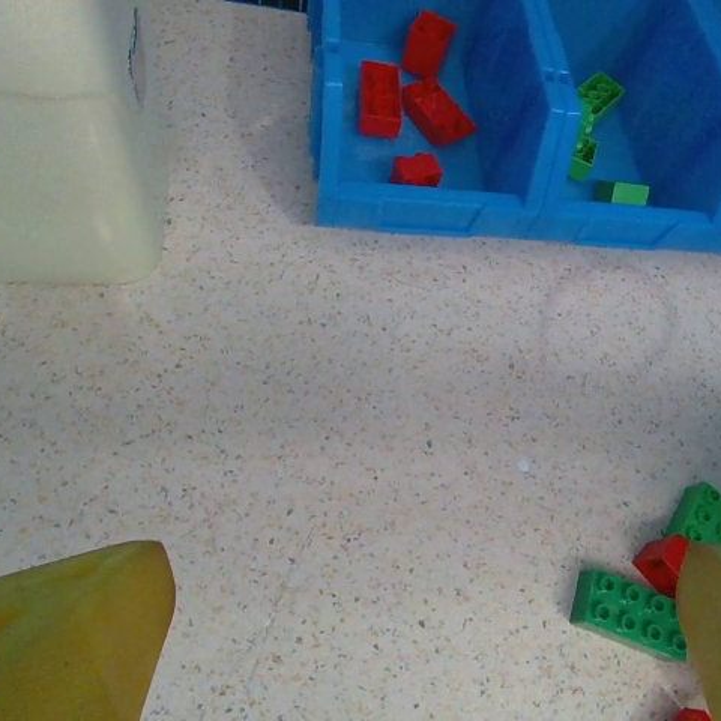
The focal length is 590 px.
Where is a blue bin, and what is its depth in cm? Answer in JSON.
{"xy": [496, 71], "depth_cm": 45.9}
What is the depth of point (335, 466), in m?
0.35
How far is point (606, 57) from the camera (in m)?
0.55
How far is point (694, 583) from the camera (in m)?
0.09
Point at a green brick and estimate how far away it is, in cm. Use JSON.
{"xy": [613, 607], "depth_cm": 33.2}
